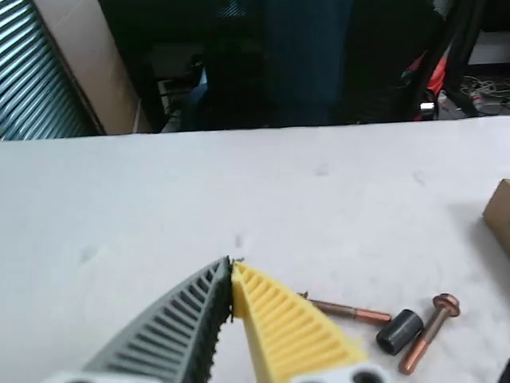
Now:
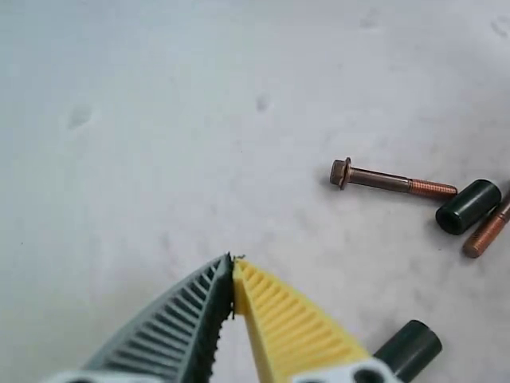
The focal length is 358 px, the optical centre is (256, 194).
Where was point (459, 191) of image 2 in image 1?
[392, 318]
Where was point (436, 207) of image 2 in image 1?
[376, 330]
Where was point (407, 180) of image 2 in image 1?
[353, 309]
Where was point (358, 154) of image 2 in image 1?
[315, 284]
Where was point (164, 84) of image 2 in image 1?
[160, 222]
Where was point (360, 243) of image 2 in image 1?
hidden
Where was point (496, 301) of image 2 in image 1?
out of view
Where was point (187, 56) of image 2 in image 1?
[179, 197]
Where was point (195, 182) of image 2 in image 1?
hidden
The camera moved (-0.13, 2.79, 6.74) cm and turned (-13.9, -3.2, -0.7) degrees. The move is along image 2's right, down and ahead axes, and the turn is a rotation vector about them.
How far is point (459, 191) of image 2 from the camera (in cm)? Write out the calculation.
Same point in image 1: (392, 318)
Lens distortion: small
With the camera's turn undone = (392, 318) rotated by (13.9, 3.2, 0.7) degrees = (407, 230)
Parallax in x = 407 - 459 = -52 px
Pixels from centre = 407 - 256 = 151 px
Depth = (focal length * move right - pixels from centre * move ahead) / parallax = (358 * (-0.13) - 151 * 6.74) / (-52) = (-46.54 - 1017.74) / (-52) = -1064.28 / (-52) = 20.5 cm
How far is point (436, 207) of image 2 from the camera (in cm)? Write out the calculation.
Same point in image 1: (376, 330)
Lens distortion: small
With the camera's turn undone = (376, 330) rotated by (13.9, 3.2, 0.7) degrees = (390, 240)
Parallax in x = 390 - 436 = -46 px
Pixels from centre = 390 - 256 = 134 px
Depth = (focal length * move right - pixels from centre * move ahead) / parallax = (358 * (-0.13) - 134 * 6.74) / (-46) = (-46.54 - 903.16) / (-46) = -949.7 / (-46) = 20.6 cm
